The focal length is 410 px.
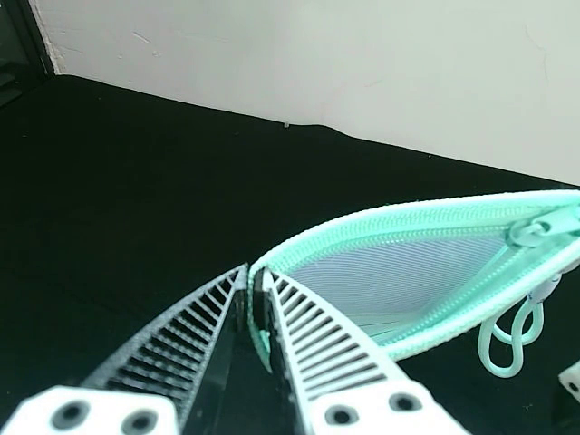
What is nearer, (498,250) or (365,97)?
(498,250)

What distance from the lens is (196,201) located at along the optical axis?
40.5 centimetres

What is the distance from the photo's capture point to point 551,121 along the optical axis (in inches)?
16.50

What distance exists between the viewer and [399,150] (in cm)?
49.8

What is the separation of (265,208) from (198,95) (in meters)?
0.203

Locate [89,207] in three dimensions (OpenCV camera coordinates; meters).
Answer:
(-0.193, -0.011, 0.396)

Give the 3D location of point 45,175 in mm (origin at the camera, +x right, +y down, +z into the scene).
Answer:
(-254, -45, 428)

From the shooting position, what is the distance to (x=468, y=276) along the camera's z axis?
17.1cm

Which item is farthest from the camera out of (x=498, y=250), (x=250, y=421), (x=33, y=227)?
(x=33, y=227)

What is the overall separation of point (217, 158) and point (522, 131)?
1.075 feet

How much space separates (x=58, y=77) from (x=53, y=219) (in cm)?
27.5

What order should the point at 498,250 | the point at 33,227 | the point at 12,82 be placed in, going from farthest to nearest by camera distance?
the point at 12,82
the point at 33,227
the point at 498,250

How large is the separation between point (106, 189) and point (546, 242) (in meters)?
0.382

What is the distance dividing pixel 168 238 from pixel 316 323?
28.8 centimetres

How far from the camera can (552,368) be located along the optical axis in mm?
309

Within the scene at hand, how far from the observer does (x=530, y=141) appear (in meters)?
0.442

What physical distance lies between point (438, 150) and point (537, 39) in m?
0.150

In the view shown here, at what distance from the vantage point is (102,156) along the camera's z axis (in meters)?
0.448

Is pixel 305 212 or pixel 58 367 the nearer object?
pixel 58 367

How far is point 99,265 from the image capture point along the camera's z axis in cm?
35.0

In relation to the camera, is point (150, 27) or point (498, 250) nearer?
point (498, 250)

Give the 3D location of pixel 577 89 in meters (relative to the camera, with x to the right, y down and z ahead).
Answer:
(0.274, -0.123, 0.389)

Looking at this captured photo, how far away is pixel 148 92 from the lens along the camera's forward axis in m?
0.536
